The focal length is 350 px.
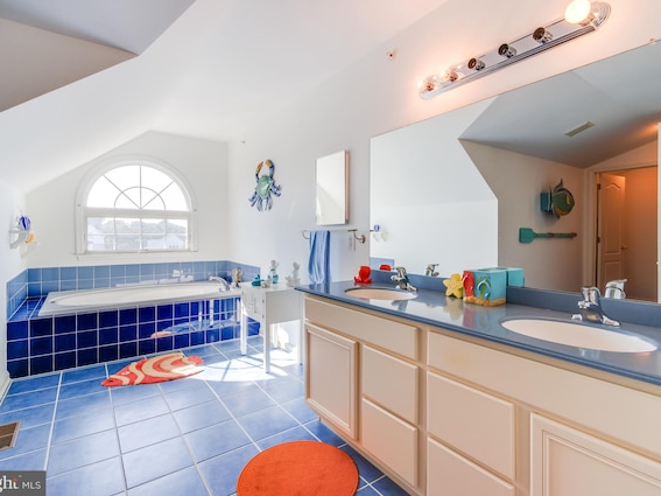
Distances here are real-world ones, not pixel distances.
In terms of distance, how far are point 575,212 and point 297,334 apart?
2.41m

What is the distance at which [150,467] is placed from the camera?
1.74m

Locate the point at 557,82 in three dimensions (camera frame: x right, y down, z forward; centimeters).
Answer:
(98, -71, 148)

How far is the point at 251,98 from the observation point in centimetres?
323

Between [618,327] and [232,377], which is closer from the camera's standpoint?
[618,327]

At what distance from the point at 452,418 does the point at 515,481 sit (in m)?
0.25

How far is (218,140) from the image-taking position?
471cm

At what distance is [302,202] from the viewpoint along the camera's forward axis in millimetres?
3194

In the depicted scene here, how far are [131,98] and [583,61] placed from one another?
2534 millimetres

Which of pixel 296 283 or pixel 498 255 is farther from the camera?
pixel 296 283

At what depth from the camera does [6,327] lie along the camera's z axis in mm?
2690

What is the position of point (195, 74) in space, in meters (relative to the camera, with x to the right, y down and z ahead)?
(-1.03, -1.33, 2.69)

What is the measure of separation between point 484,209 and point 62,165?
3536mm

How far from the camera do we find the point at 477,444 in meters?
1.16

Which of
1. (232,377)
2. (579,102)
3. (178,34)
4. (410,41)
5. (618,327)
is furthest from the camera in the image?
(232,377)

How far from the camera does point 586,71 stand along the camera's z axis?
1.39 m

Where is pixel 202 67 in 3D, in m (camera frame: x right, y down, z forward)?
(-0.94, -1.33, 2.58)

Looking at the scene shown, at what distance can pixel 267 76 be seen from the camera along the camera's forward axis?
277cm

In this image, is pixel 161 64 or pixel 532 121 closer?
pixel 532 121

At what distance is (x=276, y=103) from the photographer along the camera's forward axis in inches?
132

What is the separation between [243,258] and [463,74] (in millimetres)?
3300

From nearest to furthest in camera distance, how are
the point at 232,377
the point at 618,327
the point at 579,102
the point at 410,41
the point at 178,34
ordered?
the point at 618,327 → the point at 579,102 → the point at 178,34 → the point at 410,41 → the point at 232,377

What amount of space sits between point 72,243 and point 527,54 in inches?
177
